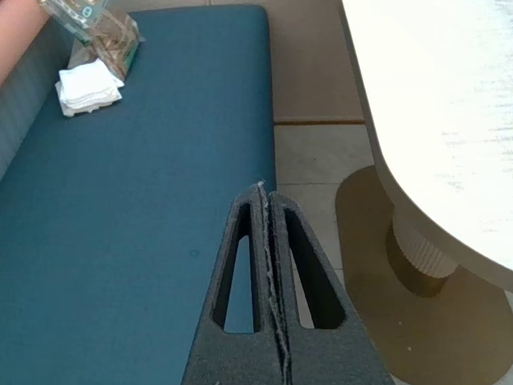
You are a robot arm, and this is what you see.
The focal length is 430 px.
<question>need width of the white napkin
A: 29.7 centimetres B: 131.0 centimetres C: 62.3 centimetres D: 14.1 centimetres</question>
<answer>D</answer>
<question>What's the camera depth reading for the white napkin?
A: 23.5 centimetres B: 47.2 centimetres C: 11.7 centimetres D: 94.6 centimetres</question>
<answer>D</answer>
<question>What's the camera depth reading for the blue seat?
A: 184.6 centimetres B: 104.3 centimetres C: 58.9 centimetres</question>
<answer>C</answer>
